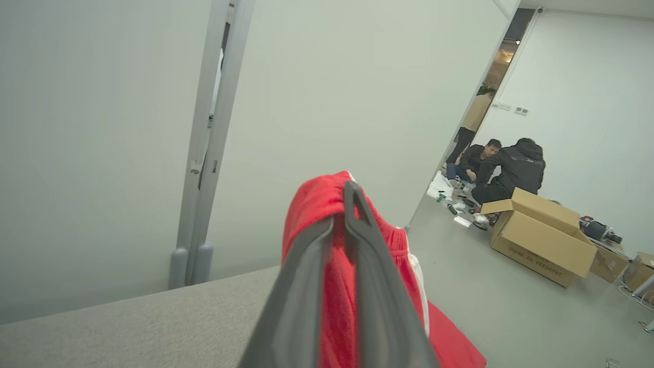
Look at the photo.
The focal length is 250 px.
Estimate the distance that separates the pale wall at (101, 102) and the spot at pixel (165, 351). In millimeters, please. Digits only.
364
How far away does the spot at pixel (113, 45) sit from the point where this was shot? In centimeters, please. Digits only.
33.7
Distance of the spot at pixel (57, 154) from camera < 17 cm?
nope
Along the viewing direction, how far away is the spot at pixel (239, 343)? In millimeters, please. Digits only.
360
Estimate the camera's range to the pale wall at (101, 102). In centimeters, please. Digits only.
35.9
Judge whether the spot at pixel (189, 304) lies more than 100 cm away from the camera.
nope
